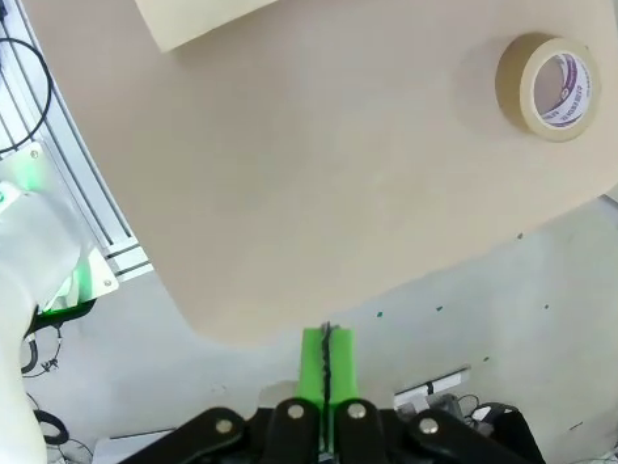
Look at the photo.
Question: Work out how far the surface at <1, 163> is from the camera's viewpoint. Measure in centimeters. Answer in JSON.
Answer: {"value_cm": 53.1}

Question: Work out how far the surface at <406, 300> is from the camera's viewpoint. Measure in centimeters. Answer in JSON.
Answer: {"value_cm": 172.2}

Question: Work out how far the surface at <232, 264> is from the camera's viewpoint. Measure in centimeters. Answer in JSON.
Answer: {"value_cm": 49.1}

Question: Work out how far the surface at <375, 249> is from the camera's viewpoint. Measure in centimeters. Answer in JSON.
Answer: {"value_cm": 51.0}

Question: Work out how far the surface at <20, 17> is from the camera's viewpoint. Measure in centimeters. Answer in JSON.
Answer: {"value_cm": 46.0}

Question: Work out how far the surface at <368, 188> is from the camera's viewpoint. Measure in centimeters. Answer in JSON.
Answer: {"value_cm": 47.7}

